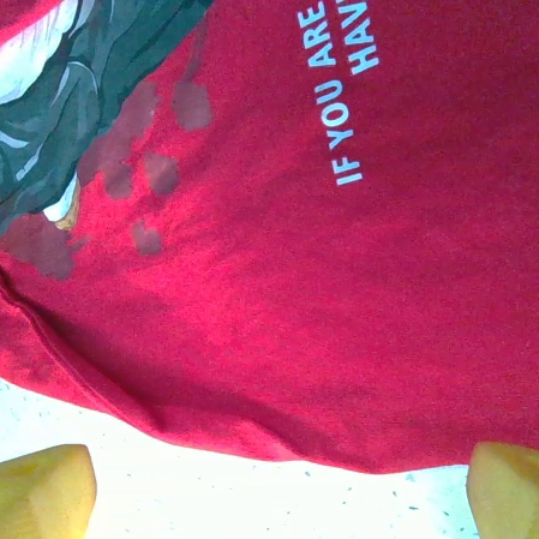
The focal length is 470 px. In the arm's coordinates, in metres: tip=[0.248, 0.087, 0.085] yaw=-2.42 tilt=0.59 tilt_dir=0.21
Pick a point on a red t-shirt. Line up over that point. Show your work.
Red t-shirt: pixel (391, 240)
Going straight down, the gripper lands at: (392, 360)
Offset right in the image ≈ -0.001 m
Offset up in the image ≈ 0.040 m
Image right, in the arm's axes = (cos(yaw), sin(yaw)) = (cos(-2.42), sin(-2.42)) = (-0.751, -0.661)
Image up, in the arm's axes = (-sin(yaw), cos(yaw)) = (0.661, -0.751)
Move = offset right · image right + offset up · image up = -0.001 · (-0.751, -0.661) + 0.040 · (0.661, -0.751) = (0.027, -0.029) m
Goal = tip + move = (0.248, 0.087) + (0.027, -0.029) = (0.275, 0.058) m
Length of the move = √(0.027² + (-0.029)²) = 0.040 m
Lined up before moving (within 0.02 m)? 0.040 ≥ 0.02, so no
